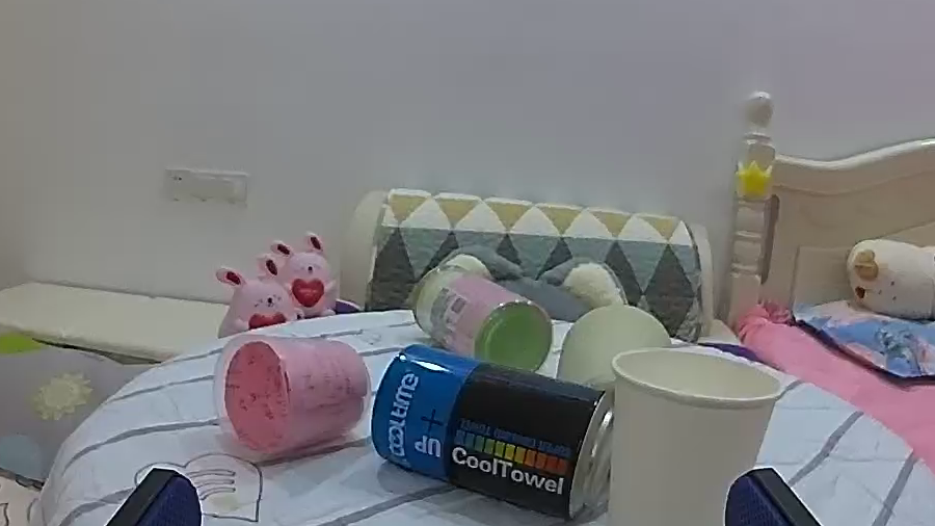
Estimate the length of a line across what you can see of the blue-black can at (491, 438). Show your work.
True size ≈ 6.0 cm
Edge pixels: (478, 491), (510, 369)
Size in pixels = √((510 - 478)² + (491 - 369)²) = 126 px
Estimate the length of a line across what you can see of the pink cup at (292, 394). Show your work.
True size ≈ 5.9 cm
Edge pixels: (287, 453), (298, 336)
Size in pixels = √((298 - 287)² + (453 - 336)²) = 118 px
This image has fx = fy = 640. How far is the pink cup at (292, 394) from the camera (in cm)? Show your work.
Depth = focal length × true size / size in pixels = 640 × 5.9 / 118 = 32.0 cm
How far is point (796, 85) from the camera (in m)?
1.266
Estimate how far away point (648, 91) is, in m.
1.314
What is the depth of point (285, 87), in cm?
141.0
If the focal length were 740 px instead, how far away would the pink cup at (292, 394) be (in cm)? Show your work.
Depth = focal length × true size / size in pixels = 740 × 5.9 / 118 = 37.0 cm
